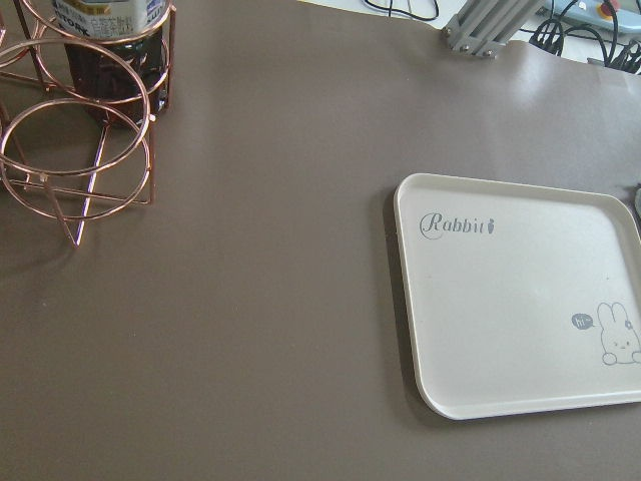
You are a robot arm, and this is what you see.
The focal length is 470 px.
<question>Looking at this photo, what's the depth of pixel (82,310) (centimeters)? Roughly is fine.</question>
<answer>32 cm.</answer>
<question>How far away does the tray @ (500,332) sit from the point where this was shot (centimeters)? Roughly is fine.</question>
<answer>43 cm.</answer>
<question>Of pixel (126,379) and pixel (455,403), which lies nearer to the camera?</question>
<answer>Pixel (126,379).</answer>
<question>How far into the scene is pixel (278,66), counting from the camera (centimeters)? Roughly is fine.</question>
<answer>44 cm.</answer>
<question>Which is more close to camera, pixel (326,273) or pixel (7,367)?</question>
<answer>Pixel (7,367).</answer>
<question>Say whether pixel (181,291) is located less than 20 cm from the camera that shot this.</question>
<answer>Nope.</answer>
